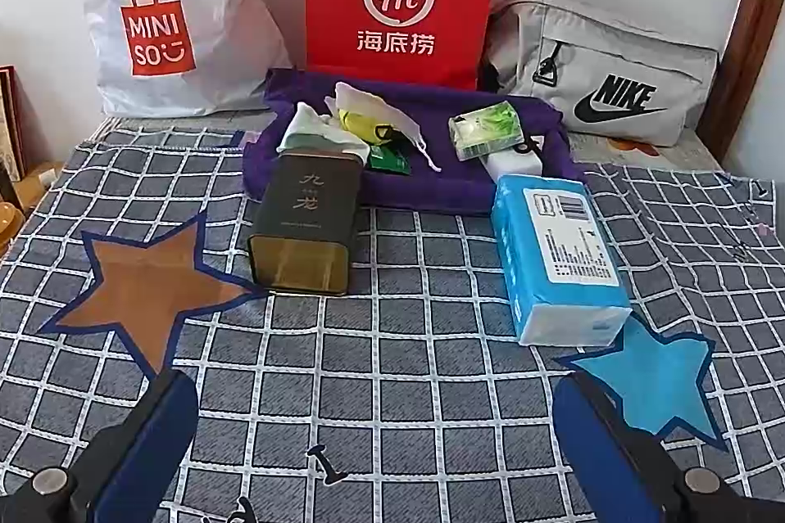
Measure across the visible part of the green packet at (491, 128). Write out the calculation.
Real size ≈ 7.8 cm
Edges: (451, 141), (519, 120)
Apparent size = √((519 − 451)² + (141 − 120)²) = 71 px
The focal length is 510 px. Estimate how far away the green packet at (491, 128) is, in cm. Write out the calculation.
Distance from the camera = focal length × real size / apparent size = 510 × 7.8 / 71 = 56.0 cm
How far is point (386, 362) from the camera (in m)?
0.370
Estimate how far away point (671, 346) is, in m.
0.383
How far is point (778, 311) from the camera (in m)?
0.423
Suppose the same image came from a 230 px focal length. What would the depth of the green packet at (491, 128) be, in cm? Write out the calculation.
Distance from the camera = focal length × real size / apparent size = 230 × 7.8 / 71 = 25.3 cm
